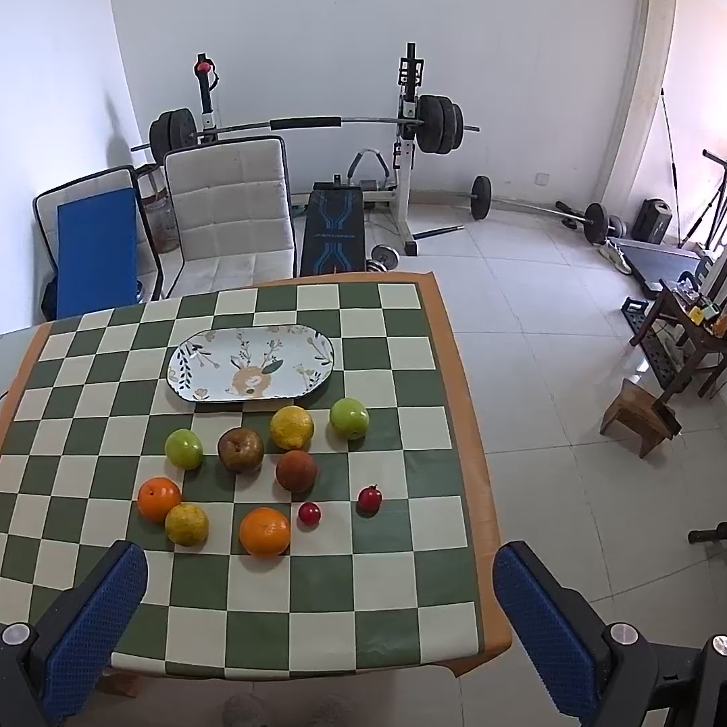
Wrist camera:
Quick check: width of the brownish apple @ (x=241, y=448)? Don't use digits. Six centimetres
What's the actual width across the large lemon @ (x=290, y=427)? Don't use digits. Six centimetres
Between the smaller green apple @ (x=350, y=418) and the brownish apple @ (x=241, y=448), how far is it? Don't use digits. Sixteen centimetres
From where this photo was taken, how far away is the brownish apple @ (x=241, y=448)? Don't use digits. Fifty-five centimetres
